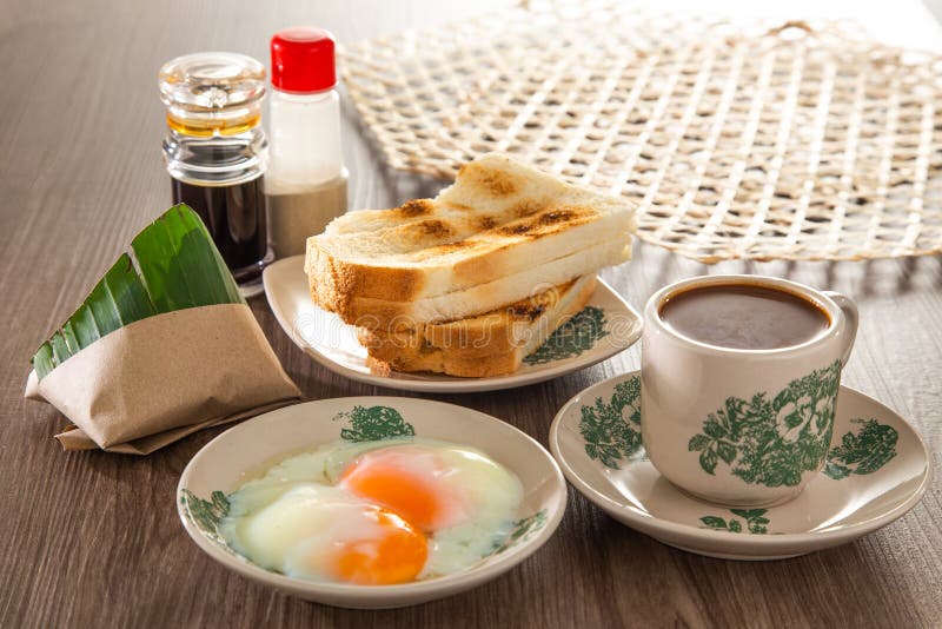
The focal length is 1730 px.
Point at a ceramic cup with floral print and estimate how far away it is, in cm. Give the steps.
Pixel: (743, 384)
Endpoints: (712, 500), (769, 278)
Apparent size = √((769 − 712)² + (500 − 278)²) = 229 px
True size ≈ 8.4 cm
Distance = focal length × true size / apparent size = 1730 × 8.4 / 229 = 63.5 cm
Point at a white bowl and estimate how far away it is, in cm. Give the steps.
Pixel: (325, 429)
Endpoints: (177, 489), (565, 492)
Apparent size = √((565 − 177)² + (492 − 489)²) = 388 px
True size ≈ 14.3 cm
Distance = focal length × true size / apparent size = 1730 × 14.3 / 388 = 63.8 cm
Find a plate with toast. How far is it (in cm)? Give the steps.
Pixel: (462, 285)
Endpoints: (274, 310), (628, 257)
Apparent size = √((628 − 274)² + (310 − 257)²) = 358 px
True size ≈ 15.7 cm
Distance = focal length × true size / apparent size = 1730 × 15.7 / 358 = 75.9 cm
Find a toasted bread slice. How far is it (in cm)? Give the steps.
Pixel: (463, 238)
Endpoints: (305, 269), (628, 203)
Apparent size = √((628 − 305)² + (269 − 203)²) = 330 px
True size ≈ 14.8 cm
Distance = focal length × true size / apparent size = 1730 × 14.8 / 330 = 77.6 cm
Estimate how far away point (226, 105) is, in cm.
79.7
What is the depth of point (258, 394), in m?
0.714
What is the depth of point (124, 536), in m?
0.650
